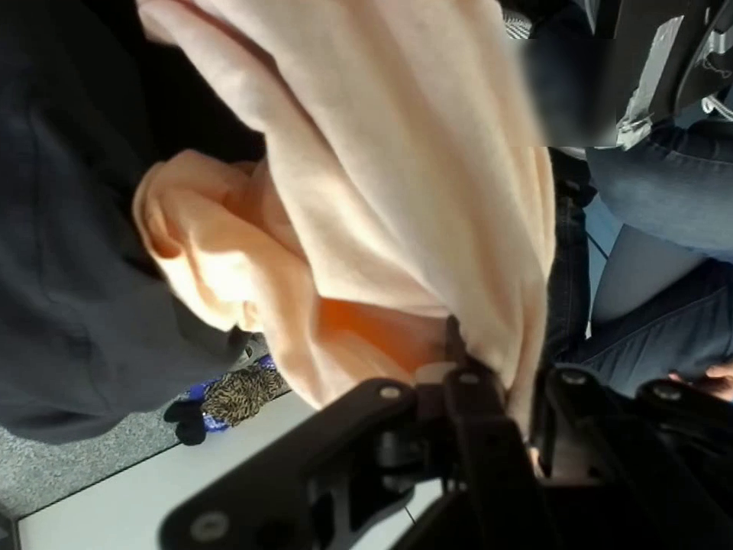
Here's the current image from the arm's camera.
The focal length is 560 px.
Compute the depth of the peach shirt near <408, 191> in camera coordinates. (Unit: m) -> 0.137 m
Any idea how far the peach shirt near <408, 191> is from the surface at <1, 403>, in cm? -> 16.8 cm
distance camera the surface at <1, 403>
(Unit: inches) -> 8.0 in
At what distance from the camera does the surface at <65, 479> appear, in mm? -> 1479 mm
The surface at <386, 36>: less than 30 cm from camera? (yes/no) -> yes
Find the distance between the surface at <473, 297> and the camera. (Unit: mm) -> 136 mm
